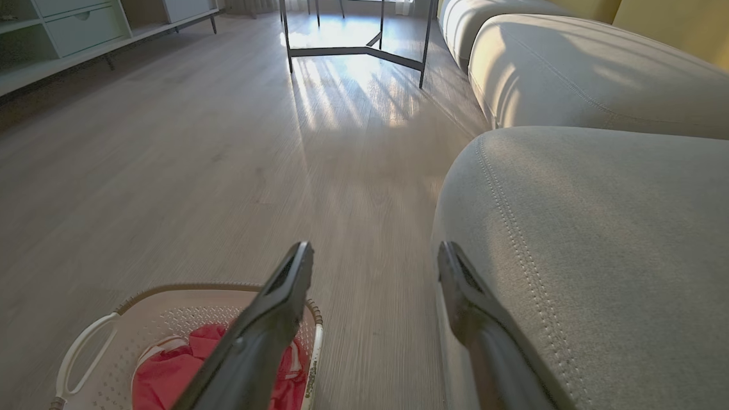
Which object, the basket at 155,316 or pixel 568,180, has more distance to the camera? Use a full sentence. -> From the camera's viewpoint, the farther of the basket at 155,316 and pixel 568,180 is the basket at 155,316.
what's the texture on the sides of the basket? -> small perforated holes
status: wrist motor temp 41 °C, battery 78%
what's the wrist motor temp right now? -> The wrist motor is at 41 °C.
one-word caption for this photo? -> Laundry
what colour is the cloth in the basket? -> The cloth is red, with a bit of white.
